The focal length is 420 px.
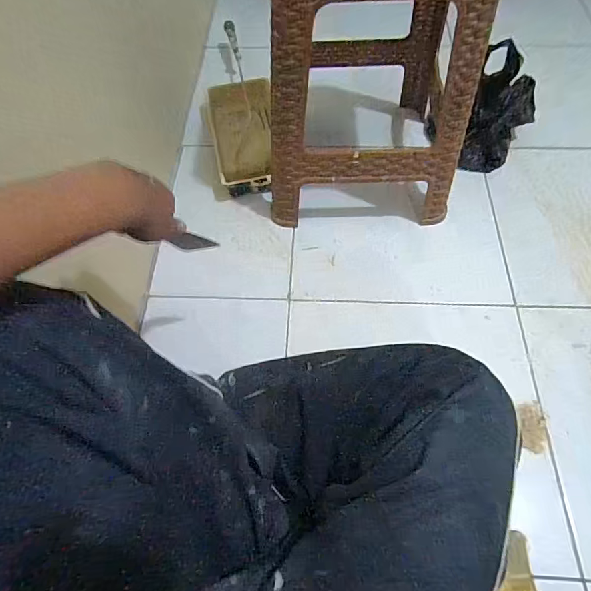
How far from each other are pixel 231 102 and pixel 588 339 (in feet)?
2.75

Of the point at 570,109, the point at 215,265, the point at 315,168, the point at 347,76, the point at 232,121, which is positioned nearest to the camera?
the point at 315,168

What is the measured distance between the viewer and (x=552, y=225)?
80.7 cm

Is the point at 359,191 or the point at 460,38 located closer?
the point at 460,38

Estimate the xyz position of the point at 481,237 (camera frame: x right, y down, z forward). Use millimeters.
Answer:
(365, -113, 817)

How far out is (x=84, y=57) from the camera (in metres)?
0.91

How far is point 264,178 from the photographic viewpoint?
82.9 cm

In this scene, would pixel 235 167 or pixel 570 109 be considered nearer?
pixel 235 167

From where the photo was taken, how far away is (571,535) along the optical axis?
570 mm

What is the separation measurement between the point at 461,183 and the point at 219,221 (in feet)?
1.69

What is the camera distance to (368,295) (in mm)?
754

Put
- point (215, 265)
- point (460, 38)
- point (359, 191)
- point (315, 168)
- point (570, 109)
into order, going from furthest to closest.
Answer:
point (570, 109) → point (359, 191) → point (215, 265) → point (315, 168) → point (460, 38)

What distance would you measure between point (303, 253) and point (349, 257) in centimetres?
8.8

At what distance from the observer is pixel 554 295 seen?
75.7 centimetres

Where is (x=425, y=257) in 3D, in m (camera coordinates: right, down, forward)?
(0.251, -0.074, 0.799)

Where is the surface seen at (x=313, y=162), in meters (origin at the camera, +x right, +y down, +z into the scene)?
(0.030, -0.229, 0.716)

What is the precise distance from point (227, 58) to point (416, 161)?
69.7 centimetres

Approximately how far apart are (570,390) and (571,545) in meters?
0.23

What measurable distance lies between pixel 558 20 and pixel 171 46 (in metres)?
1.22

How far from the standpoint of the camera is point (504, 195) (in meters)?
0.86

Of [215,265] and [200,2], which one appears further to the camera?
[200,2]

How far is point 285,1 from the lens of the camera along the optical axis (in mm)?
525

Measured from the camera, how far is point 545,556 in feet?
1.87
